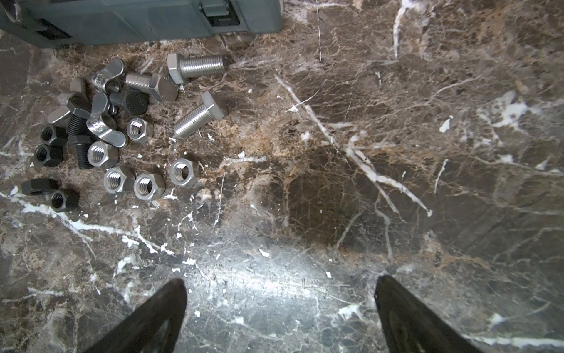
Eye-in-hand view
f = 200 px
> With y measured downward from the top of the image, whose center has the lower y number, the silver nut located at (x=185, y=169) or the silver screw located at (x=212, y=109)?
the silver screw
> Is the grey organiser box located at (x=50, y=23) neither left of the centre nor in the exact middle of the photo?
no
